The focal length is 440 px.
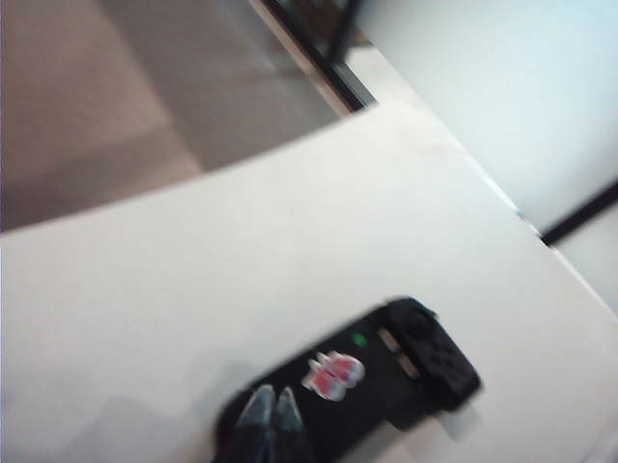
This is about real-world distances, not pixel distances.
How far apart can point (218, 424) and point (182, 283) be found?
12.3 centimetres

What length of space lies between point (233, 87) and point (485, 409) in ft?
5.099

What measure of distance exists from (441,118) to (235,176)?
1.246 m

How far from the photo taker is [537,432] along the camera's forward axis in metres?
0.423

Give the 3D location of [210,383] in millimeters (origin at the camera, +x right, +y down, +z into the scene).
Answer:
(-83, 119, 346)

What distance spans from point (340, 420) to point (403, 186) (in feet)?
1.009

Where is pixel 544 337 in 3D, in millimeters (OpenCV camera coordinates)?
(254, 117, 493)

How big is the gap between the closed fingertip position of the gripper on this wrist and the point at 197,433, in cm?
26.6

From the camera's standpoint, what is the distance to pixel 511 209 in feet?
1.958

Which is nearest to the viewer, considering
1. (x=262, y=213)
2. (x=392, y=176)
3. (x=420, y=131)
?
(x=262, y=213)

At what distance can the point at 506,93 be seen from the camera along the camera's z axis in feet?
4.381

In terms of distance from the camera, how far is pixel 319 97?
6.054 ft

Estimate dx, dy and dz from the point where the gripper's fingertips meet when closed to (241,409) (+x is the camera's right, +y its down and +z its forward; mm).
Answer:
(-44, 86, 214)

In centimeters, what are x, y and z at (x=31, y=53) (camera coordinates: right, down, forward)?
(-94.6, -59.5, 145.2)

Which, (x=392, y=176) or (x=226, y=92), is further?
(x=226, y=92)

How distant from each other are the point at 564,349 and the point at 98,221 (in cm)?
50.0

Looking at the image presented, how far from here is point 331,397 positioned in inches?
13.49

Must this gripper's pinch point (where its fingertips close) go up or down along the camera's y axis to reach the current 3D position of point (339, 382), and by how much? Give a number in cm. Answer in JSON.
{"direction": "down", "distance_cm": 8.2}

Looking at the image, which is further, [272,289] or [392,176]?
[392,176]

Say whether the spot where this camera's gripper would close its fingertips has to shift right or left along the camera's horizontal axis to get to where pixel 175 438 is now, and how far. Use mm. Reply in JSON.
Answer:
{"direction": "left", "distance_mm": 93}

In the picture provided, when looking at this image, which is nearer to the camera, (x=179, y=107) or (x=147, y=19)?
(x=179, y=107)

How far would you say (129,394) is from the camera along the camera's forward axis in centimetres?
32.3

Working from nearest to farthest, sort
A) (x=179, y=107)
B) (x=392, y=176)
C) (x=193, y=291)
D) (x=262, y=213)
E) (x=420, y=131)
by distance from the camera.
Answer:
(x=193, y=291), (x=262, y=213), (x=392, y=176), (x=420, y=131), (x=179, y=107)

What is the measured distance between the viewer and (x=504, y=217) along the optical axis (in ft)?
1.912

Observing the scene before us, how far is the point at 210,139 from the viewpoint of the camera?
1.520m

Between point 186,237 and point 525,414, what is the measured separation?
36.8 centimetres

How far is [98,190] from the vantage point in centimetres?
126.8
